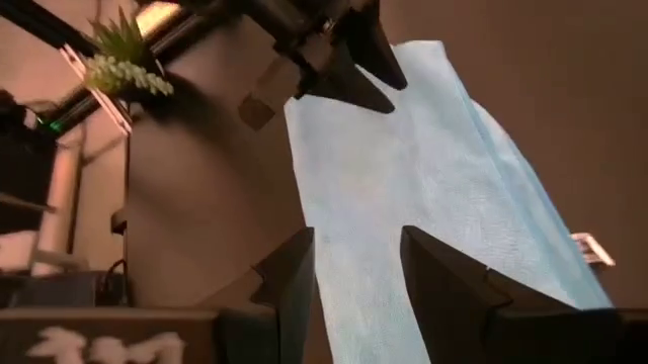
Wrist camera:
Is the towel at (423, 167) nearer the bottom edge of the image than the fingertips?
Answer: No.
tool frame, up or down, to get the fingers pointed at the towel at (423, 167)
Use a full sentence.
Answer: For pointing at the towel at (423, 167), the required vertical shift in the gripper frame is down.
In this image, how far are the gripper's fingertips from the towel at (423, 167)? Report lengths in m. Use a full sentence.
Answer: Distance from the claw tips to the towel is estimated at 0.208 m.
